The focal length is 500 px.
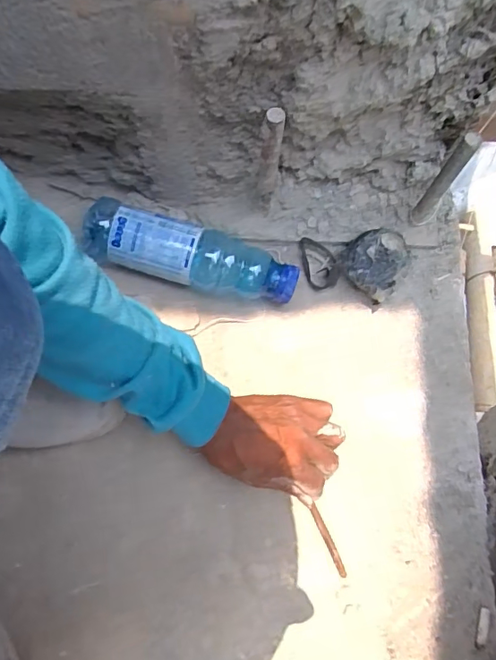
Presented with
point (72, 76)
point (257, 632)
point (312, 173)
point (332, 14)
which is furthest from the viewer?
point (312, 173)

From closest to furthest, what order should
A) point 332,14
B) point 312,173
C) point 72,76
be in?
1. point 332,14
2. point 72,76
3. point 312,173

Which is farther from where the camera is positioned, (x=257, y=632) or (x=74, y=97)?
(x=257, y=632)

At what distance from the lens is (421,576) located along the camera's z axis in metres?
0.467

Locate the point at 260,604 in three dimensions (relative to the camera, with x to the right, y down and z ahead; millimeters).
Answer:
(12, 251, 458)

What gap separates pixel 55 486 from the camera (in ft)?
1.577

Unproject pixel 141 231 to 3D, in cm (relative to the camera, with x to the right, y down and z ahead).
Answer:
(-10.3, -9.6, 48.6)

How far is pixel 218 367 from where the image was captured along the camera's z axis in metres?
0.518

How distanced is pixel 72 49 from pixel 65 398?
0.281m

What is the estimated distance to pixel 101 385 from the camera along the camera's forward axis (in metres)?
0.376

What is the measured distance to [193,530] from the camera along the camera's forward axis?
47.4 centimetres

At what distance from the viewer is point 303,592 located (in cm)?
46.0

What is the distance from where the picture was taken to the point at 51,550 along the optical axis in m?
0.465

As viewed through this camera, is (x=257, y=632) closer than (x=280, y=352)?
Yes

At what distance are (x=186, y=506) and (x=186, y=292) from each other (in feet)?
0.705

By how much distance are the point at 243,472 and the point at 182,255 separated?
0.213m

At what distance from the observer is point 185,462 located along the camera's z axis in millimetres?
487

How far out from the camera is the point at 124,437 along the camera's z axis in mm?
491

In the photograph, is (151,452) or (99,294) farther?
(151,452)

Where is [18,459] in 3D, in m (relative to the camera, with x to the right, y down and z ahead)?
(-0.222, 0.125, 0.484)

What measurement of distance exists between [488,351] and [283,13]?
155.0cm

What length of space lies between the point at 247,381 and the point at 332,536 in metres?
0.169

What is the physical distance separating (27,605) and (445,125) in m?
0.578
